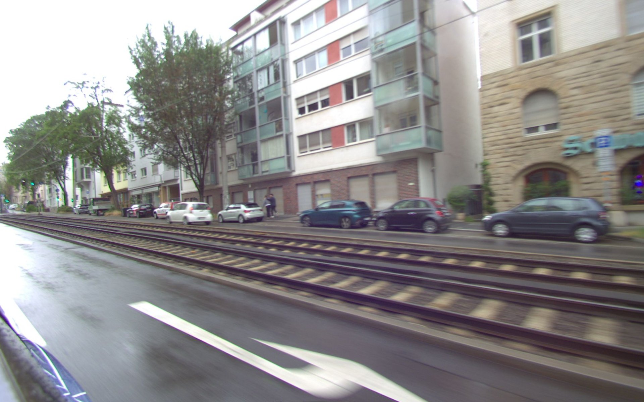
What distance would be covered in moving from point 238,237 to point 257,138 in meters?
14.4

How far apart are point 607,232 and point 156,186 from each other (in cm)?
4339

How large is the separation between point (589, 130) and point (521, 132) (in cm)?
356

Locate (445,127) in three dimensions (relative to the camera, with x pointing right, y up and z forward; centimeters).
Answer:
(882, 482, 2297)

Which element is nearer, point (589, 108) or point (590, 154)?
point (589, 108)

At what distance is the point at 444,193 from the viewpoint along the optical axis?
22111 mm

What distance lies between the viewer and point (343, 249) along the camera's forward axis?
35.8 feet

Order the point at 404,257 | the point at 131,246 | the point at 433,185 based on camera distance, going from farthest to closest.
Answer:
1. the point at 433,185
2. the point at 131,246
3. the point at 404,257

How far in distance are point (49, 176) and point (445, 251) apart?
78544 millimetres

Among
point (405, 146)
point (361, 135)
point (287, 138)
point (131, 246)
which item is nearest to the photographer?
point (131, 246)

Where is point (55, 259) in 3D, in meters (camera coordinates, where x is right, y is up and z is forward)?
(-7.86, -1.74, 10.06)

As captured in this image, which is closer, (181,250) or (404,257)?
(404,257)

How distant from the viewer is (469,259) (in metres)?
8.38

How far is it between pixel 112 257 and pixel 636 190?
1905cm

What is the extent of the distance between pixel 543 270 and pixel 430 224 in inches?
268

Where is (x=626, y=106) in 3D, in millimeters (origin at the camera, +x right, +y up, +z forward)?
(12159, 3553, 13132)

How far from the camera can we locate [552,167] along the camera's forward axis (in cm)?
1524

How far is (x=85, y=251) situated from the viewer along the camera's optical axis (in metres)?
11.9

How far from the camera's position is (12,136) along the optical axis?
5513 cm

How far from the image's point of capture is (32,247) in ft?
44.0

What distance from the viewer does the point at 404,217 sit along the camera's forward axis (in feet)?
48.3

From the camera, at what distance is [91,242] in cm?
1457
